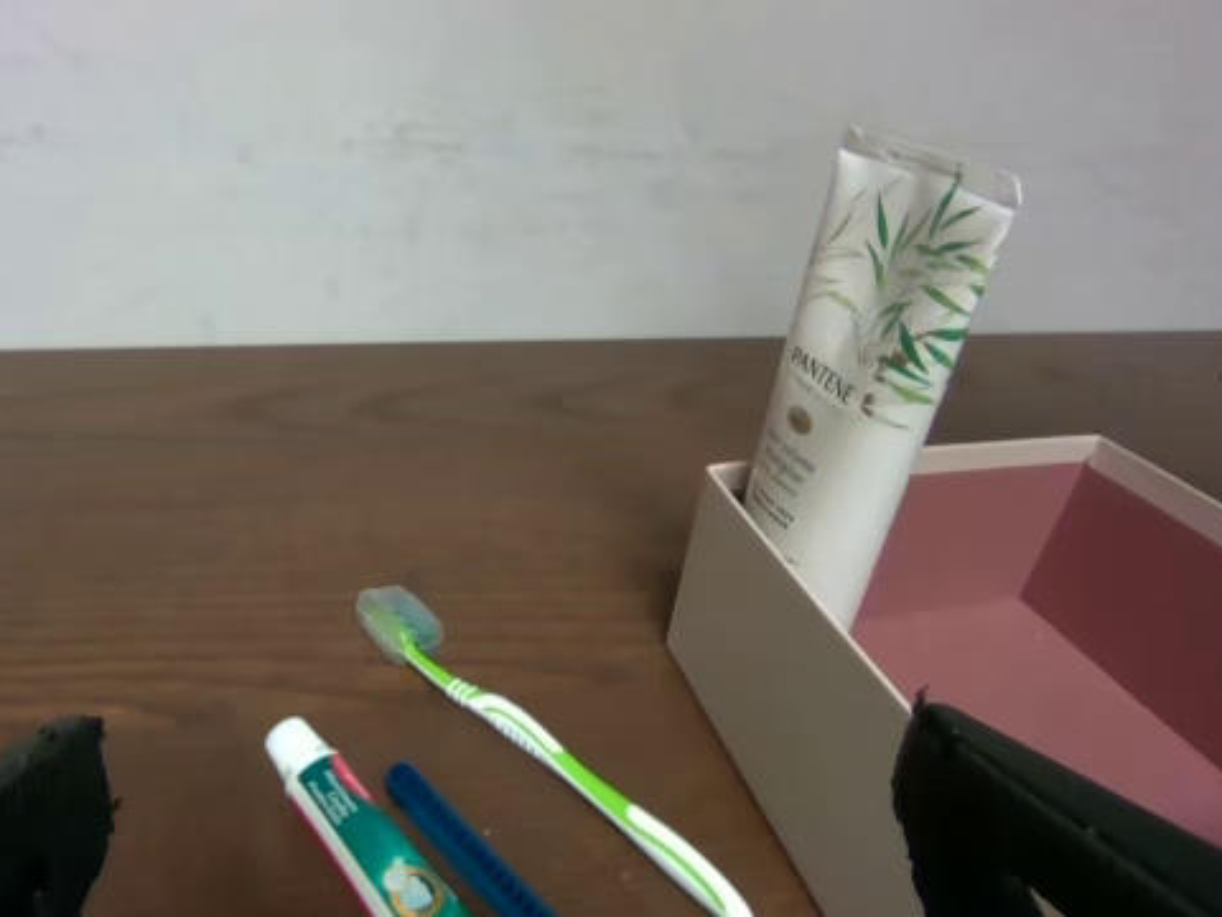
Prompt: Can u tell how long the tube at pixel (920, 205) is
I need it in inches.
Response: It's 5.1 in long.

